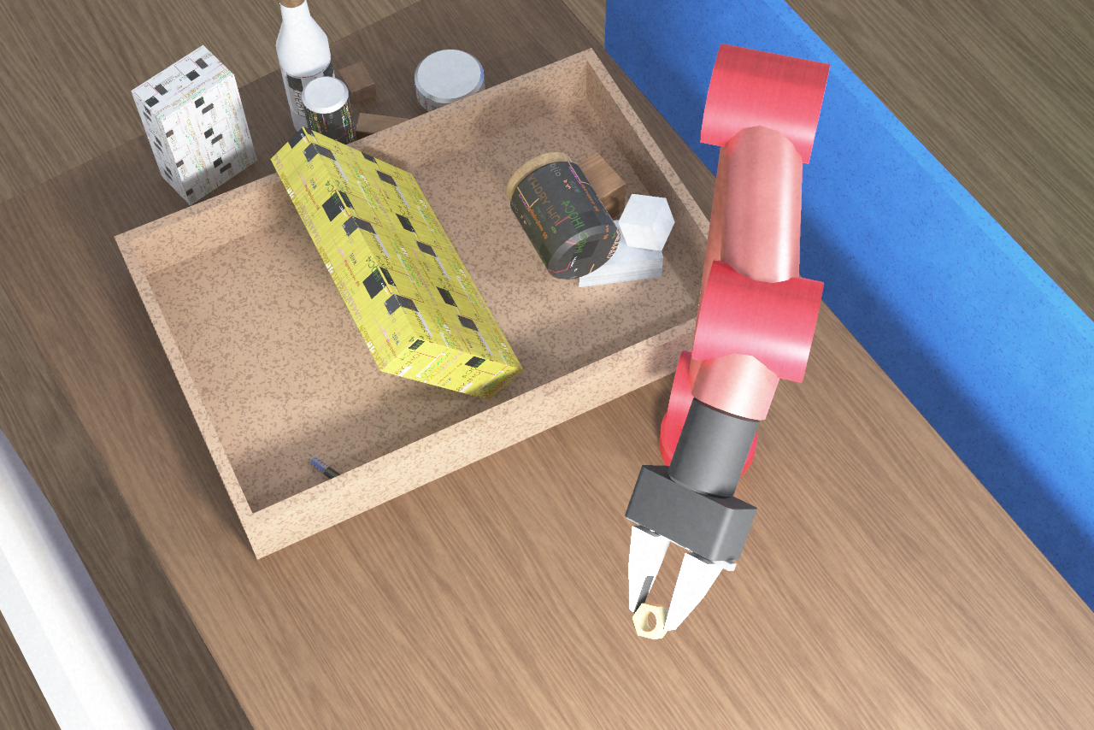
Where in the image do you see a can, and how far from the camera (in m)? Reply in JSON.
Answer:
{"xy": [447, 78], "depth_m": 1.960}

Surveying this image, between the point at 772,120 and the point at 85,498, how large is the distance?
63.82 inches

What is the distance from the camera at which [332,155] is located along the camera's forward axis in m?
1.740

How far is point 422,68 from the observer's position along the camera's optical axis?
1968 mm

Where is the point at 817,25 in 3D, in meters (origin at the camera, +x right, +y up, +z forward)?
(0.500, 0.628, 2.985)

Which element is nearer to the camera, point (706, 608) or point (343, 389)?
point (706, 608)

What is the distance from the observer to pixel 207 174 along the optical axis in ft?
6.214

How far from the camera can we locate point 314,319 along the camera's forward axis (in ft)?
6.000

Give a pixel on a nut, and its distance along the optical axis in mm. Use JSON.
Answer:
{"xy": [643, 620], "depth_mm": 1281}

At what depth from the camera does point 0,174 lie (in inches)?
111.46

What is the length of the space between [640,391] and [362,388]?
0.307 m

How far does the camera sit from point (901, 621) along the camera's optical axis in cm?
164.6

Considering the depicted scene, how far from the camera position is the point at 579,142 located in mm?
1950

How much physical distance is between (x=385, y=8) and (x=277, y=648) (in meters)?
1.674

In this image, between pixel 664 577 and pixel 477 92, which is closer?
pixel 664 577

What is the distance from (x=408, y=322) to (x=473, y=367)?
11.9 centimetres

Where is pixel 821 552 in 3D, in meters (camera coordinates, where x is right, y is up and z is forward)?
(0.287, -0.196, 1.684)

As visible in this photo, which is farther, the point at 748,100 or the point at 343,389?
the point at 343,389

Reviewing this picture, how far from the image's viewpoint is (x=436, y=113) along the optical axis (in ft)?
6.178
